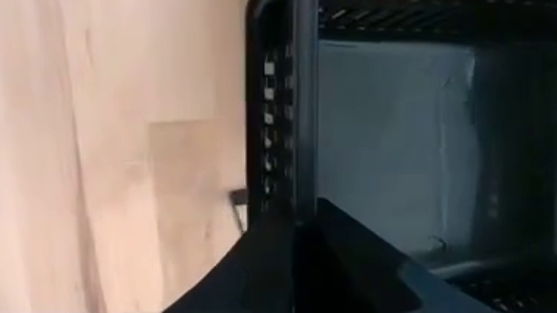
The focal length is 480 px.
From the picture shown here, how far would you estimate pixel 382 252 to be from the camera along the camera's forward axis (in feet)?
0.260

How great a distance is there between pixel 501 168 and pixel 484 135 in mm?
16

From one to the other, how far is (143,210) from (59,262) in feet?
0.222

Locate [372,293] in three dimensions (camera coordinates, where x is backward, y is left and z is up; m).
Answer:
(-0.067, -0.013, -0.019)

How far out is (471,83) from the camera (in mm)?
185

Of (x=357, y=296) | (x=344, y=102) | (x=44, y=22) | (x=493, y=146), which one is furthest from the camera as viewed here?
(x=44, y=22)

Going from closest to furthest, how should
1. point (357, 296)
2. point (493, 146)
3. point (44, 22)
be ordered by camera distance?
point (357, 296) < point (493, 146) < point (44, 22)

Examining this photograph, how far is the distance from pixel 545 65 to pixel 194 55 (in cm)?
20.7

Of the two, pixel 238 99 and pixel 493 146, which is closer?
pixel 493 146

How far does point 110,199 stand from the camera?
0.326 m

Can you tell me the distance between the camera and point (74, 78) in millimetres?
303

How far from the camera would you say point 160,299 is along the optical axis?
351mm

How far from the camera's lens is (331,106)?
166 millimetres

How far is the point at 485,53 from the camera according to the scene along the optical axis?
18.5 cm

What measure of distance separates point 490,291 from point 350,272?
5.44 inches

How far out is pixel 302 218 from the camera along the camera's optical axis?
3.76 inches

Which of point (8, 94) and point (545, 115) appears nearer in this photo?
point (545, 115)

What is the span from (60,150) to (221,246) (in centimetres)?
13.0

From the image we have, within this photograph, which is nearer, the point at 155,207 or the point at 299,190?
the point at 299,190

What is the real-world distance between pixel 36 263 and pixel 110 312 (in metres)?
0.063

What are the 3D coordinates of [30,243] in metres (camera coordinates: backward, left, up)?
(-0.321, 0.170, -0.059)

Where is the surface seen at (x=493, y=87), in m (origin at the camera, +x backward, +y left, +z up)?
(-0.188, -0.084, 0.027)

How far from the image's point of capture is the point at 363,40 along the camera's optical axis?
0.553 feet
